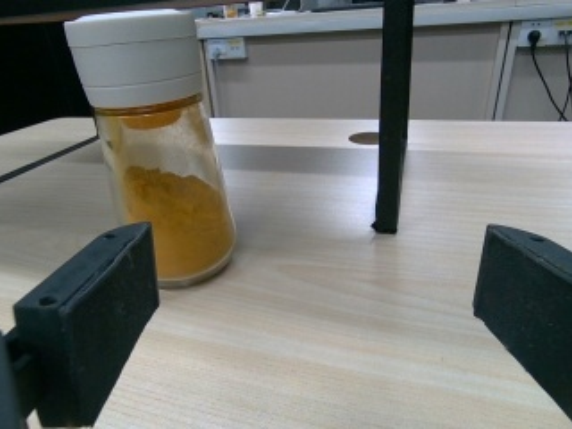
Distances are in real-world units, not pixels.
Pixel 302,247 and pixel 472,47 sit about 131.5 centimeters from each other.
The distance from the camera to pixel 302,247 is 30.4 centimeters.
Of pixel 288,152 and pixel 111,251, the one in front from the camera's view is pixel 111,251.
The camera sees pixel 324,358 at a depth of 20.5 centimeters.
